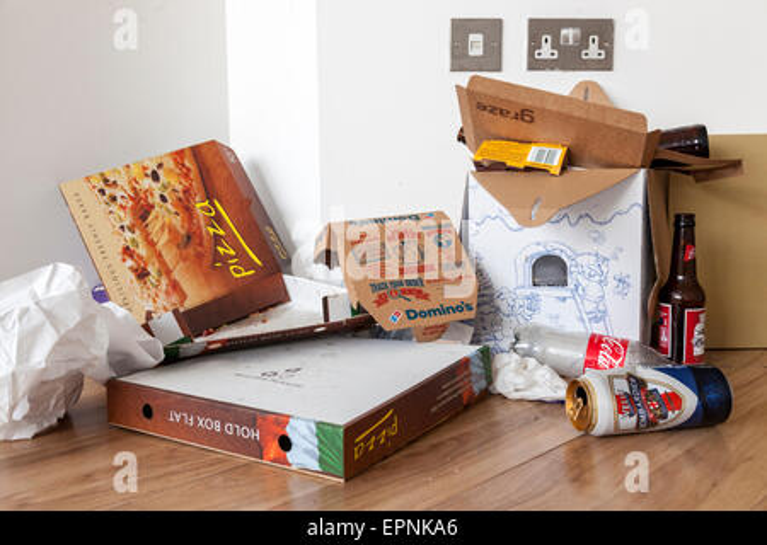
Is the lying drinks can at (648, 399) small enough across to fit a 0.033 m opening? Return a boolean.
false

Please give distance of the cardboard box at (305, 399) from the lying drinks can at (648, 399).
0.335 m

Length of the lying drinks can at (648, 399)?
0.165 m

